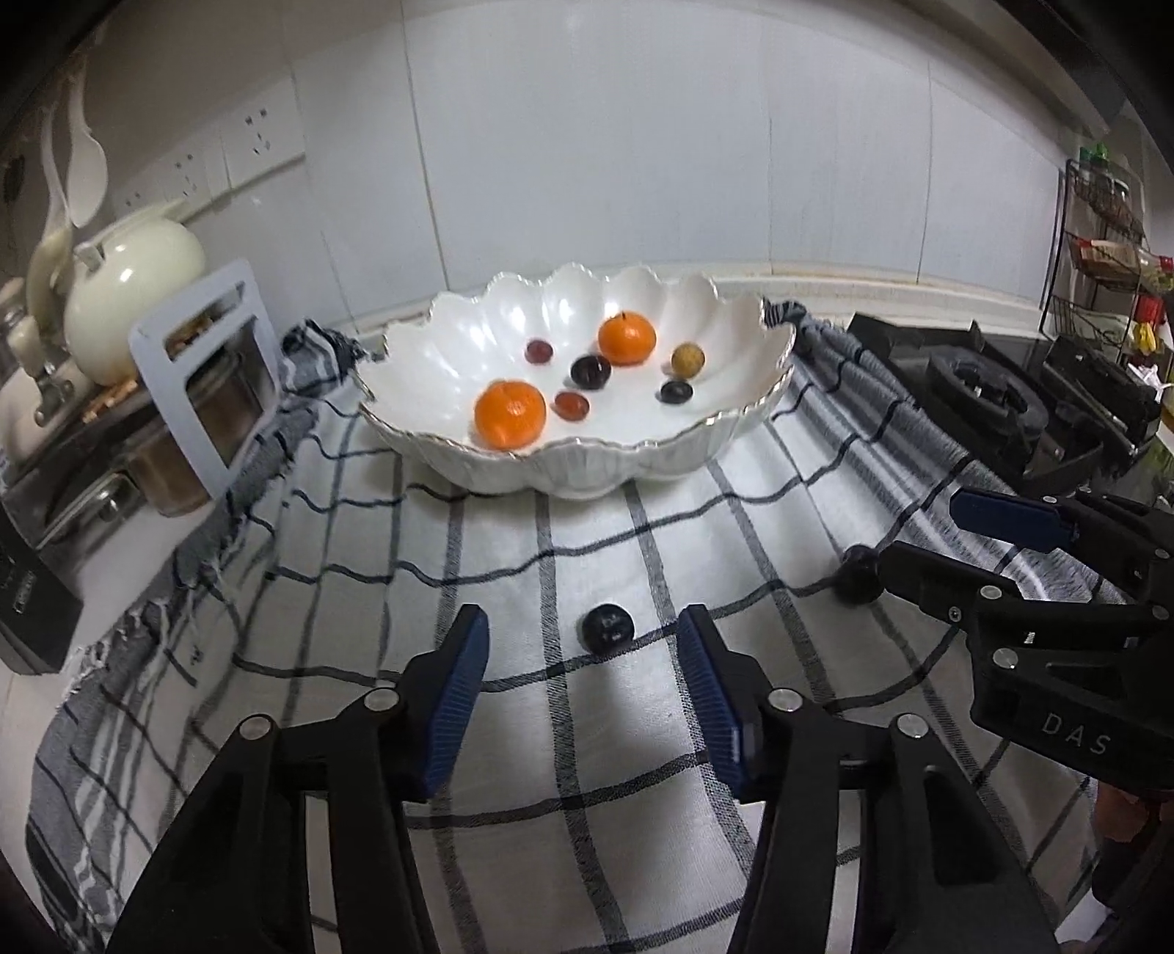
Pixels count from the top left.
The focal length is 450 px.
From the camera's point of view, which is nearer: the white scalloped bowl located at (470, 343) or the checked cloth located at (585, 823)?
the checked cloth
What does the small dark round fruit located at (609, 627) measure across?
0.9in
